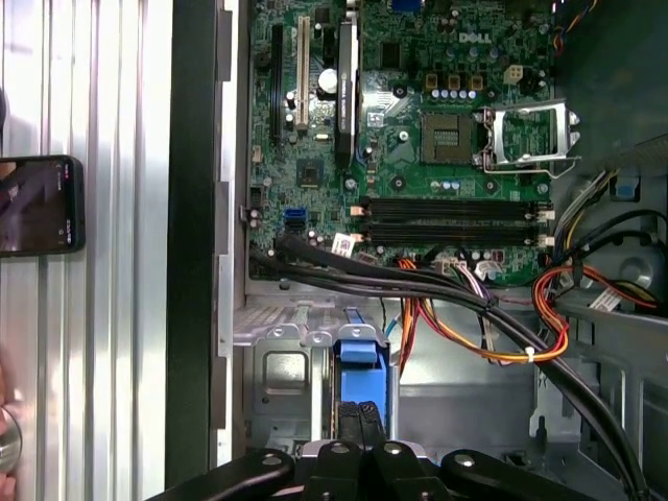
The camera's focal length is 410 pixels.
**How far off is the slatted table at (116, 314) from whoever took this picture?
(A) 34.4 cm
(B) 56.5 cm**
A

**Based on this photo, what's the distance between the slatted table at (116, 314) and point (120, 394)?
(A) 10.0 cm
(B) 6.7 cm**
B

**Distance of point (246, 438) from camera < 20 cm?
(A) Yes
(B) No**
B

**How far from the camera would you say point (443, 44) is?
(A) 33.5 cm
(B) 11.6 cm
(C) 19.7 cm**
A

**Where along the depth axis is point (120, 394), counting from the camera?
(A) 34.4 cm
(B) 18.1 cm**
A

